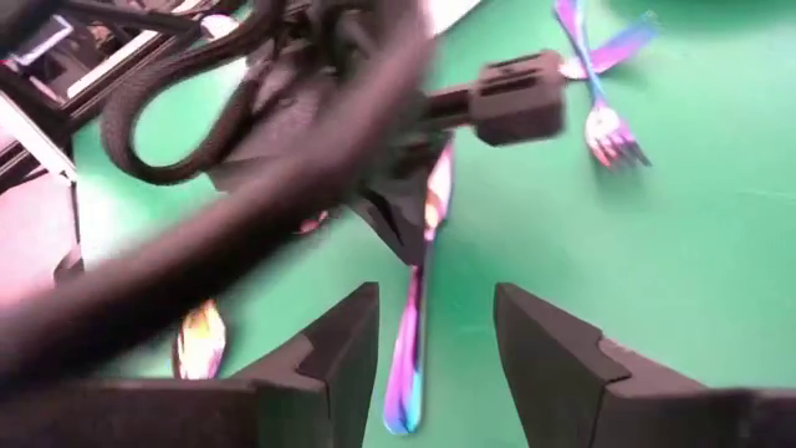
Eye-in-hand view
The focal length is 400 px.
In the camera image, which way should you not move to go from the fork located at (x=612, y=143) toward the iridescent spoon located at (x=404, y=383), right or left? Right
Would a gripper moving from the fork located at (x=612, y=143) to the iridescent spoon located at (x=404, y=383) need to go rightward in the frame? No
